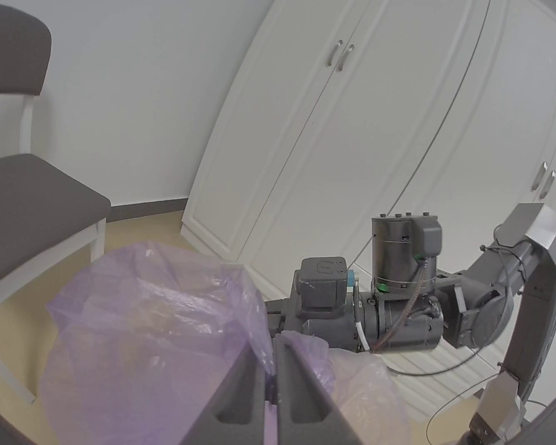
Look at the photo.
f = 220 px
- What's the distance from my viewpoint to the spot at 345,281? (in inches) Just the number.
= 5.8
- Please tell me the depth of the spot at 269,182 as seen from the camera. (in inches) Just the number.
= 32.7
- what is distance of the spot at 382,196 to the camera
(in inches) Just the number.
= 26.0
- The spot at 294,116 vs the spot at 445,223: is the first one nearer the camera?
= No.
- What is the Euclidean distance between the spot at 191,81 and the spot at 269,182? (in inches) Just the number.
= 24.8
